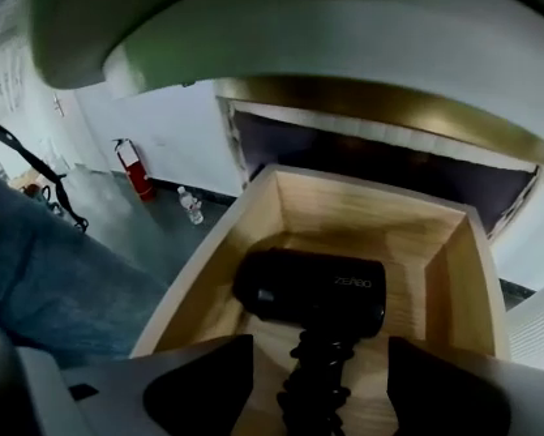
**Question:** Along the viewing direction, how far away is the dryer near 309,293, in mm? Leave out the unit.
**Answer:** 151

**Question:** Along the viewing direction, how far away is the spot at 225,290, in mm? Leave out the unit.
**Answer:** 170

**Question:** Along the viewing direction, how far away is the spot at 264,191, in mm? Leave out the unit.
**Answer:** 208

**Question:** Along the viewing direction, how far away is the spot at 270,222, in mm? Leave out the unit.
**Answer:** 235

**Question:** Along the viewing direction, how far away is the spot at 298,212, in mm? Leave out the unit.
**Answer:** 249

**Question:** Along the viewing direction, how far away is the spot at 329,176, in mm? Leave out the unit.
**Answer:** 205

